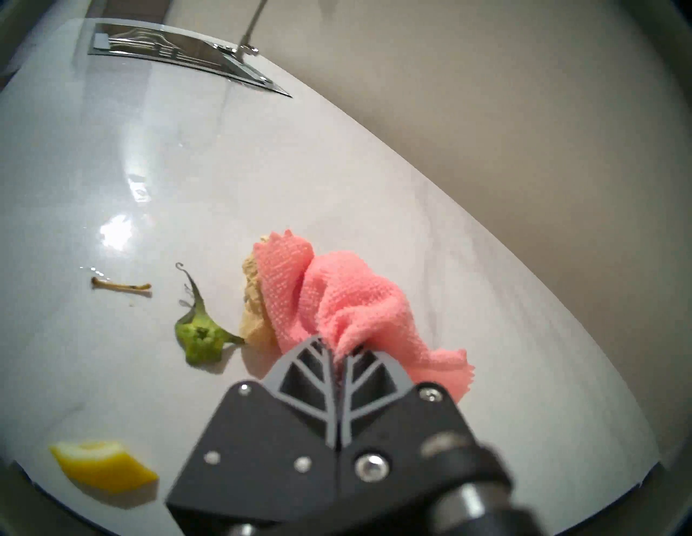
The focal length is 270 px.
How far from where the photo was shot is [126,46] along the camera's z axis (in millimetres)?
364

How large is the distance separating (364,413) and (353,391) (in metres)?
0.010

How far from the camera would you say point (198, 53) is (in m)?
0.593

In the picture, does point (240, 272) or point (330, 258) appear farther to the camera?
point (240, 272)

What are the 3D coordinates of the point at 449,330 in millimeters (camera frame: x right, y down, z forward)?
(94, 58, 224)

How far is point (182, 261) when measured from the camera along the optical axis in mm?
139

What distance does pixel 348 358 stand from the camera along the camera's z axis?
0.094 metres

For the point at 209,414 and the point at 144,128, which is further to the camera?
the point at 144,128

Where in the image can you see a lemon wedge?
[104, 466]

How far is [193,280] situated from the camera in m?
0.135

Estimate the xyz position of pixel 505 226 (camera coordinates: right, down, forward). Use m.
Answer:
(0.477, -0.113, 0.729)

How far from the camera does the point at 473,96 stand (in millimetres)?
693

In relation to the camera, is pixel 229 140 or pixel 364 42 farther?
pixel 364 42

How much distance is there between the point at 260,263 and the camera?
122mm

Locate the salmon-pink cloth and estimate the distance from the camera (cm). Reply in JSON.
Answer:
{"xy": [338, 298], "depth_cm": 10.9}

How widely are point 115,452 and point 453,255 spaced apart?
0.385 metres

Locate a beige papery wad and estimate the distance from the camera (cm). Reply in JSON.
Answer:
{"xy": [252, 296], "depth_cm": 12.3}

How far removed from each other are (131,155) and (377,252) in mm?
225

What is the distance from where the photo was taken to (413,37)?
2.437 ft

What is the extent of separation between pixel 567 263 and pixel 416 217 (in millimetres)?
571

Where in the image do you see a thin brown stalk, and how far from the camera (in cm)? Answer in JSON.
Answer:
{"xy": [120, 287], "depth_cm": 11.0}
